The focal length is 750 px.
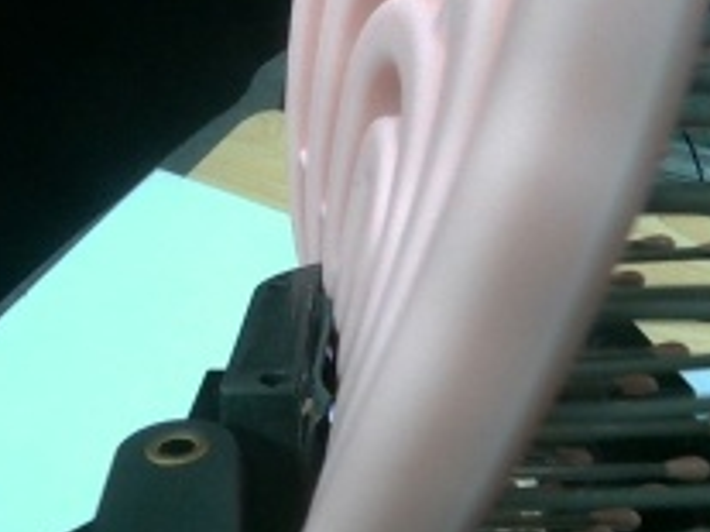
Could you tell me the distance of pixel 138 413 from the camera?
37.7 cm

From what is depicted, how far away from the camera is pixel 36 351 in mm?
433

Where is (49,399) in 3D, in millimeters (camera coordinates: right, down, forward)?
(-167, 74, 404)

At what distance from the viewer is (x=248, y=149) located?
0.539 metres

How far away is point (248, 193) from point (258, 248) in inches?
2.99

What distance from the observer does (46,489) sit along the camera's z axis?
1.191 feet

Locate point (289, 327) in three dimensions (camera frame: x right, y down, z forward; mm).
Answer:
(-8, 8, 91)

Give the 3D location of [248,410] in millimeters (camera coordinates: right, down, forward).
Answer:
(-11, 15, 78)

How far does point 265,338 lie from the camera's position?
0.292 feet

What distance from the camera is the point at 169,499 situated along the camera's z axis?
0.064 m

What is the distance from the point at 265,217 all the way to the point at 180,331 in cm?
8.8

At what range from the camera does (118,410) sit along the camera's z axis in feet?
1.260

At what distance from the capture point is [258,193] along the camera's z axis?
495 mm

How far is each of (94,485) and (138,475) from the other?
12.59 inches

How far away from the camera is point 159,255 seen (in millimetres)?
459
